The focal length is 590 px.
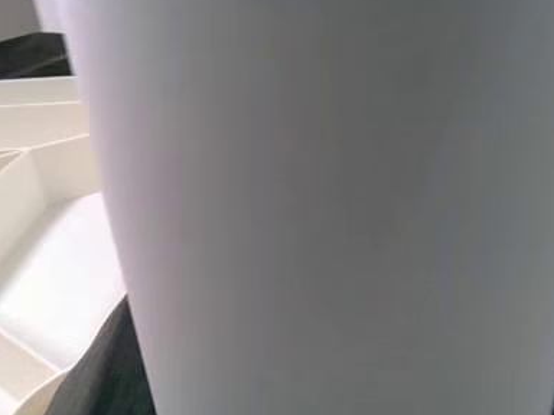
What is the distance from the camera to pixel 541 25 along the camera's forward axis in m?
0.046

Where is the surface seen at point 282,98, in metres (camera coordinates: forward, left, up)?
(0.046, 0.000, 0.008)

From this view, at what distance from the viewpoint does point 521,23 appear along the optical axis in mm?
45

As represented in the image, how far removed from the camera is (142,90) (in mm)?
50

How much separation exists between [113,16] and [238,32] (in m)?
0.011

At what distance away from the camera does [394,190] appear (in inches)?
1.91

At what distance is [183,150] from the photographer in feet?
0.166

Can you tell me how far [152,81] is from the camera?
4.9 centimetres

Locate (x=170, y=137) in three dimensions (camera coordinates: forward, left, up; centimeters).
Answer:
(5.1, 0.9, 0.6)

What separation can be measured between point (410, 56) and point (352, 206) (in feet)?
0.042

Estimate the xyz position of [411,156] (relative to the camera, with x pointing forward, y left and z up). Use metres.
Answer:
(0.047, -0.011, 0.004)

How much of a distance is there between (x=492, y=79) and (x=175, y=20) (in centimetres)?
2.5

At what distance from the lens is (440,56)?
4.5cm

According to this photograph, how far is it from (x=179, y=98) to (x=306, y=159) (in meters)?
0.012

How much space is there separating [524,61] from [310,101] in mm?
17

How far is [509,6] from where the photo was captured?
0.145 ft

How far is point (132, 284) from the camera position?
5.7cm
